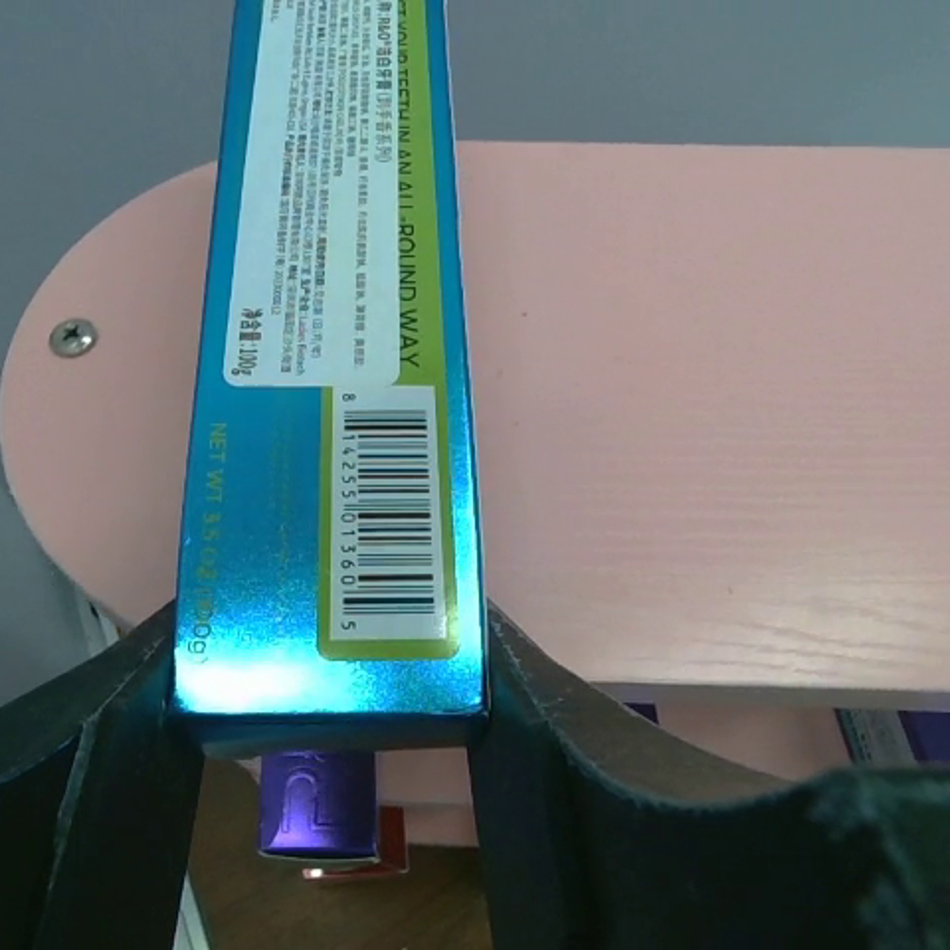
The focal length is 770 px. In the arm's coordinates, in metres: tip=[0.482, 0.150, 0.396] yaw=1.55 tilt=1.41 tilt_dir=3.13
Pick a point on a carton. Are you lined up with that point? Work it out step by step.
Carton: at (339, 357)
Where the gripper would land, going straight down: (338, 608)
Gap right in the image ≈ 0.002 m
Gap up in the image ≈ 0.029 m
Image right, in the arm's axes = (cos(yaw), sin(yaw)) = (cos(1.55), sin(1.55)) = (0.021, 1.000)
Image up, in the arm's axes = (-sin(yaw), cos(yaw)) = (-1.000, 0.021)
Move = gap right × image right + gap up × image up = 0.002 × (0.021, 1.000) + 0.029 × (-1.000, 0.021) = (-0.029, 0.003) m
Target = tip + move = (0.482, 0.150) + (-0.029, 0.003) = (0.453, 0.153) m
Length of the move = √((-0.029)² + 0.003²) = 0.029 m
Lined up (within 0.02 m)? 0.029 ≥ 0.02, so no
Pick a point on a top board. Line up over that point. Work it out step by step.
Top board: at (725, 396)
Where the gripper would land, going straight down: (338, 608)
Gap right in the image ≈ 0.097 m
Gap up in the image ≈ 0.065 m
Image right, in the arm's axes = (cos(yaw), sin(yaw)) = (cos(1.55), sin(1.55)) = (0.021, 1.000)
Image up, in the arm's axes = (-sin(yaw), cos(yaw)) = (-1.000, 0.021)
Move = gap right × image right + gap up × image up = 0.097 × (0.021, 1.000) + 0.065 × (-1.000, 0.021) = (-0.063, 0.098) m
Target = tip + move = (0.482, 0.150) + (-0.063, 0.098) = (0.419, 0.248) m
Length of the move = √((-0.063)² + 0.098²) = 0.117 m
Lined up already (within 0.02 m)? 0.117 ≥ 0.02, so no
